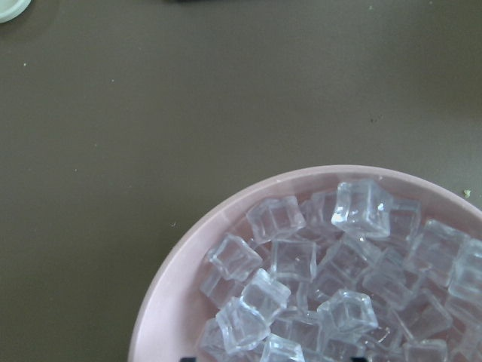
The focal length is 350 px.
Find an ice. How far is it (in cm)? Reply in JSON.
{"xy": [235, 259], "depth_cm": 20.7}
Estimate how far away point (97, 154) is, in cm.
27.3
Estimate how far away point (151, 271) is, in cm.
26.3
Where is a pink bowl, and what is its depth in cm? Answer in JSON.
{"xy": [175, 312], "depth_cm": 20.1}
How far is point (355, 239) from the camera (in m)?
0.19
